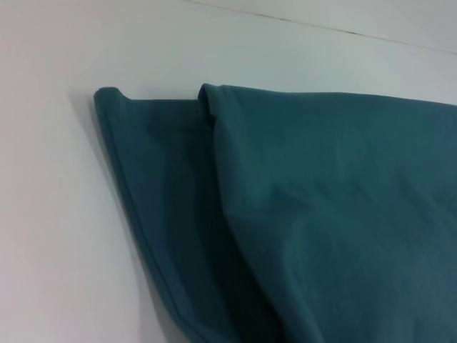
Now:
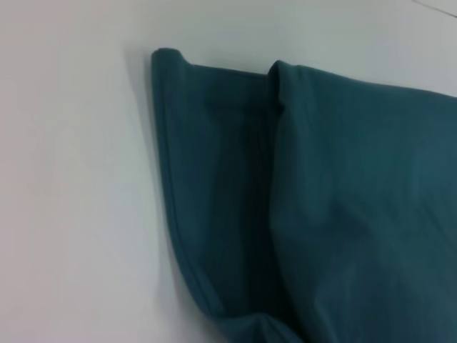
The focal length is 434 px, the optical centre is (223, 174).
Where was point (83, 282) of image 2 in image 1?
[65, 291]
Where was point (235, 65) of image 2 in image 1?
[169, 95]
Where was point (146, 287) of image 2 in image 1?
[123, 288]
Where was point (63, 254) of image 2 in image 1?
[43, 270]
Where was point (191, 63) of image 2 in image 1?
[130, 98]
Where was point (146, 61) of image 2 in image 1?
[89, 101]
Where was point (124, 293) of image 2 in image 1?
[104, 296]
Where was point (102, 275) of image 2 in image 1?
[81, 283]
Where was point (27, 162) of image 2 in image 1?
out of view
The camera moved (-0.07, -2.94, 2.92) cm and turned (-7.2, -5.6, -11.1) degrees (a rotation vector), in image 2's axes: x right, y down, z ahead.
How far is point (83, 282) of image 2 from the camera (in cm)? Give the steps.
Same point in image 1: (65, 291)
Lens distortion: small
Corrected for the turn = (65, 291) rotated by (7.2, 5.6, 11.1) degrees = (101, 205)
Parallax in y = 205 − 282 = -77 px
Pixels from centre = 205 − 174 = 31 px
Depth = (focal length × move down − pixels from centre × move ahead) / parallax = (434 × (-2.94) − 31 × 2.92) / (-77) = (-1275.96 − 90.52) / (-77) = -1366.48 / (-77) = 17.7 cm
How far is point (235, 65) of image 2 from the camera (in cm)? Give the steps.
Same point in image 1: (169, 95)
Lens distortion: small
Corrected for the turn = (169, 95) rotated by (7.2, 5.6, 11.1) degrees = (232, 33)
Parallax in y = 33 − 65 = -32 px
Pixels from centre = 33 − 174 = -141 px
Depth = (focal length × move down − pixels from centre × move ahead) / parallax = (434 × (-2.94) − (-141) × 2.92) / (-32) = (-1275.96 − (-411.72)) / (-32) = -864.24 / (-32) = 27.0 cm
